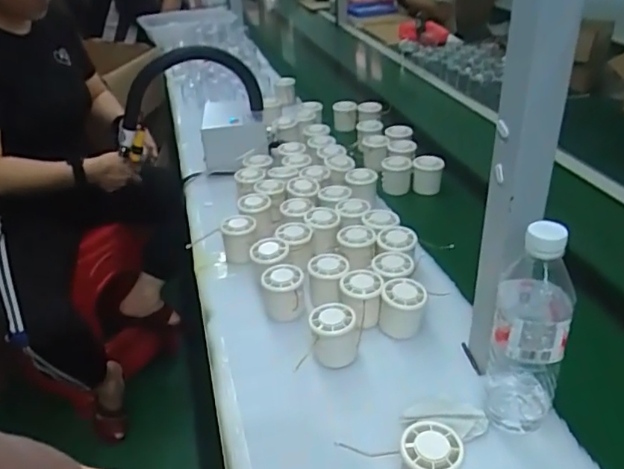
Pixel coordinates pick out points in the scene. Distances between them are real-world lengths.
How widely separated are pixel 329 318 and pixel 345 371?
2.59 inches

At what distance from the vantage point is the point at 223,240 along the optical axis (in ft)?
2.806

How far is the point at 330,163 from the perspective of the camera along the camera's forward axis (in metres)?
1.026

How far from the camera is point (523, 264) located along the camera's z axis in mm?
529

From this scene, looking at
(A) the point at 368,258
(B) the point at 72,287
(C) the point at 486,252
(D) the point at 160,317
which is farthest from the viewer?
(D) the point at 160,317

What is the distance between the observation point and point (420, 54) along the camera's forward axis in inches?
72.63

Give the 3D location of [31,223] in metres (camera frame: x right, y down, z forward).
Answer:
(-0.632, -0.024, 1.257)

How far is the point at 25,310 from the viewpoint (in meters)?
1.362

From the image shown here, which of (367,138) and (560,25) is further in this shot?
(367,138)

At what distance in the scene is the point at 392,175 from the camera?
1065mm

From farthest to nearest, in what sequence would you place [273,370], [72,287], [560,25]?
[72,287] > [273,370] > [560,25]

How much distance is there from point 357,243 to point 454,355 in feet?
0.724

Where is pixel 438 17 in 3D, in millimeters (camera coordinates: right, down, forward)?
(557, -955, 2456)

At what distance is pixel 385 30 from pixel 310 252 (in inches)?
87.06

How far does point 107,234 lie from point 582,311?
3.768 ft

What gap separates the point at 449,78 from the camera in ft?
5.454

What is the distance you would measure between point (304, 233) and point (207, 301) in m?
0.172

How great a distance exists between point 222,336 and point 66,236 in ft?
2.366

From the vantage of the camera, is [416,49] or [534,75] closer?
[534,75]

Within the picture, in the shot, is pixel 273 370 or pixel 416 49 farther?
pixel 416 49

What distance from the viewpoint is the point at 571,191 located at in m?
0.932

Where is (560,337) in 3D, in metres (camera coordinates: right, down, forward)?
(0.220, 0.092, 0.495)

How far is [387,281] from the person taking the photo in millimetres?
713
